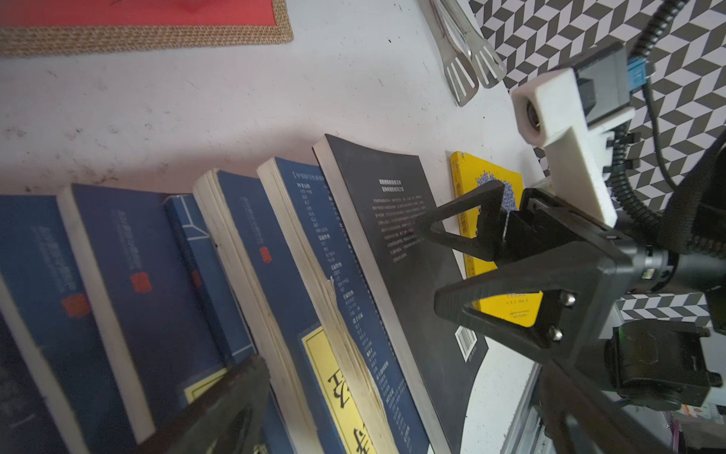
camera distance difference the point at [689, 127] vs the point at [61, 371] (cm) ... 33.4
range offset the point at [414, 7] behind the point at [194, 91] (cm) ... 21.3
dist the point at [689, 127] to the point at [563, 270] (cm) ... 57.3
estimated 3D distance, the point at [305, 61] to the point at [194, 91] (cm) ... 10.1
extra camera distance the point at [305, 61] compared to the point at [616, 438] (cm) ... 18.1
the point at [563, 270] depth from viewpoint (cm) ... 12.3
